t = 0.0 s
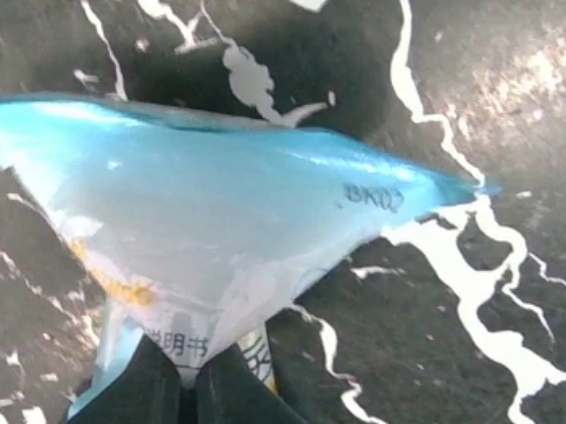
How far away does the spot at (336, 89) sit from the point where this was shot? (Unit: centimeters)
14.7 centimetres

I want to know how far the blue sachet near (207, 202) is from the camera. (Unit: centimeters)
11.4 centimetres

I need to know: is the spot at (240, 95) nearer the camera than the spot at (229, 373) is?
no

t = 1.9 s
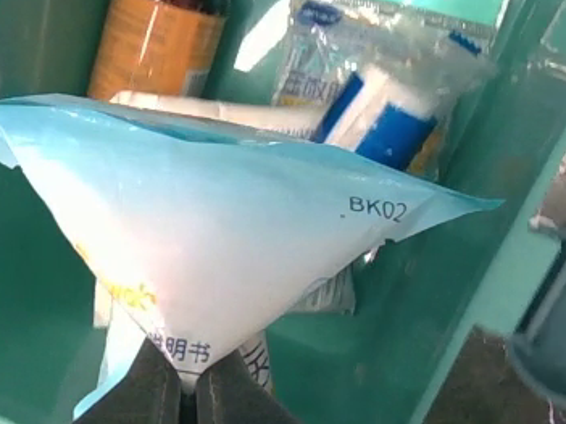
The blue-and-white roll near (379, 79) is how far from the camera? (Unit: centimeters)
22.8 centimetres

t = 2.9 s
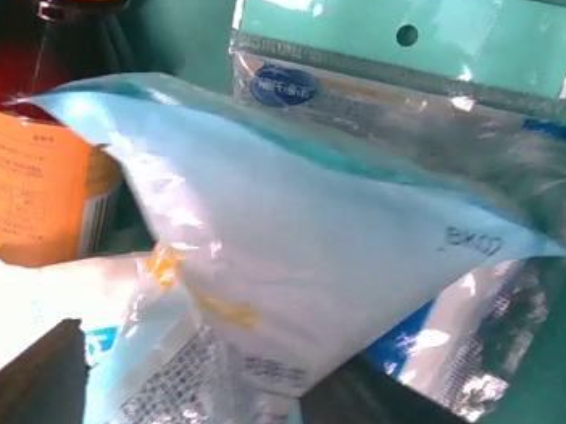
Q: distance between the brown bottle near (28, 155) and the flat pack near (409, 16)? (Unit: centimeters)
9.1 centimetres

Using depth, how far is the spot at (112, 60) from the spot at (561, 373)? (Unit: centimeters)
12.1 centimetres

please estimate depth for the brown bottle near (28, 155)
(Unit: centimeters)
15.0 centimetres

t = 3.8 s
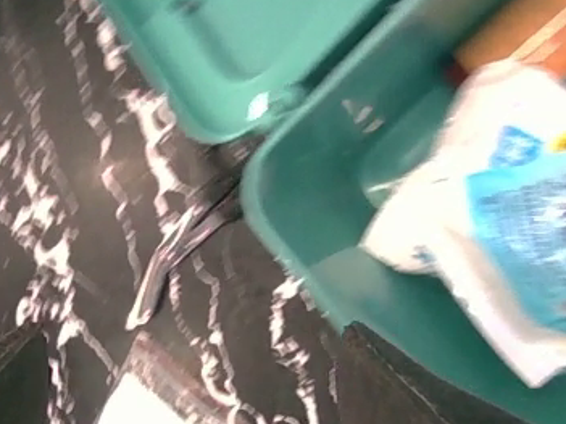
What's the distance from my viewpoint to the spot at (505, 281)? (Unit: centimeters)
28.3 centimetres

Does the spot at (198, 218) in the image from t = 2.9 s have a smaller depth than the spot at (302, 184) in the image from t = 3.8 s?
yes

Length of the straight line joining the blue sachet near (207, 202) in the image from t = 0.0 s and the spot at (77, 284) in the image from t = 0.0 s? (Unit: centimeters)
6.8 centimetres

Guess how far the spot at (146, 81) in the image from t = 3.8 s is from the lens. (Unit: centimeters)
40.9 centimetres

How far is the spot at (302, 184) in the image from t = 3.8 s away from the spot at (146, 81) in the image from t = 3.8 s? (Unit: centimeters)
16.2 centimetres

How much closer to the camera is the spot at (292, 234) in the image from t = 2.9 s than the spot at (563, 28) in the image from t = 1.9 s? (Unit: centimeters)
12.1 centimetres

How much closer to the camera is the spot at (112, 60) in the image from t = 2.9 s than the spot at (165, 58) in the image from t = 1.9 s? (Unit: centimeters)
9.8 centimetres

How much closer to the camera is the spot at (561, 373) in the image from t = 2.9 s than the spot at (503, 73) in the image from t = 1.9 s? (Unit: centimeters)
11.1 centimetres

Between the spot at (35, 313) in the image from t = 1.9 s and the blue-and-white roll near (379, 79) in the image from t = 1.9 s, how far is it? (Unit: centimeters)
15.3 centimetres

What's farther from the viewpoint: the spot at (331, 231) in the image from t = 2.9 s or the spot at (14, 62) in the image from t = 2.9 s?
the spot at (14, 62) in the image from t = 2.9 s

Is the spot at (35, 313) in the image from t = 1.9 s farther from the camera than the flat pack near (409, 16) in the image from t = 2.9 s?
yes

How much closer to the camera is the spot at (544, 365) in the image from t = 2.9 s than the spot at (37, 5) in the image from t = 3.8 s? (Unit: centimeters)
26.5 centimetres

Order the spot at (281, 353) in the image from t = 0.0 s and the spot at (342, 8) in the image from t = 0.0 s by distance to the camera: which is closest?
the spot at (342, 8) in the image from t = 0.0 s

